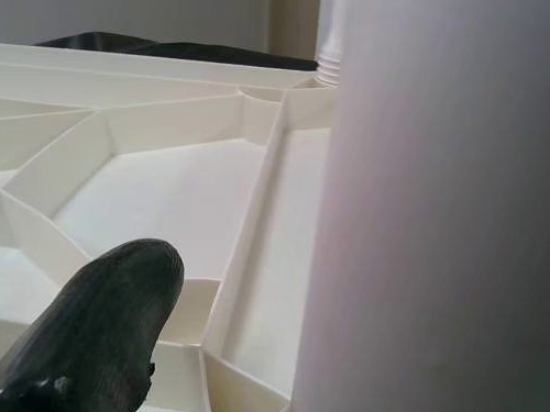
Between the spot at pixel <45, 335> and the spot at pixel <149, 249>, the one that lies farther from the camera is the spot at pixel <149, 249>.
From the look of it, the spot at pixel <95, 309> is 6.8 cm from the camera.
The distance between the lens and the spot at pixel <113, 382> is 6.3 cm.
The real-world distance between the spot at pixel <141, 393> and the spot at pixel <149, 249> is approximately 2.5 cm.
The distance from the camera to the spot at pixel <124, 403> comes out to 6.5 cm.
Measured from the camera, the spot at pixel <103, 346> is 6.4 cm away.
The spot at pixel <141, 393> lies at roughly 7.3 cm from the camera.
